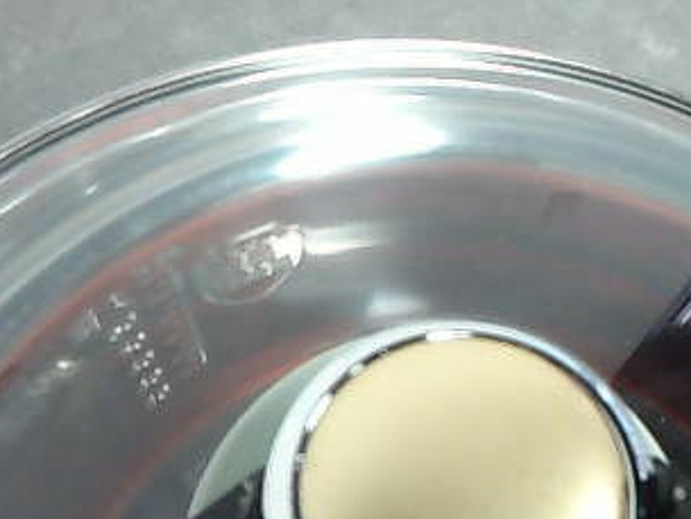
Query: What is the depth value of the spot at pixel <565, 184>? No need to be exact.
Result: Its depth is about 21 cm.
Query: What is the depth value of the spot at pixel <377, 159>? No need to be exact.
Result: Its depth is about 21 cm.
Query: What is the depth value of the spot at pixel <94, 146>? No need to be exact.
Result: Its depth is about 21 cm.
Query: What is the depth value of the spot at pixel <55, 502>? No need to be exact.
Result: Its depth is about 20 cm.
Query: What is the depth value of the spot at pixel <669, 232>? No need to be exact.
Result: Its depth is about 21 cm.
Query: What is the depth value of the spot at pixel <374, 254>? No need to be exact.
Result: Its depth is about 21 cm.
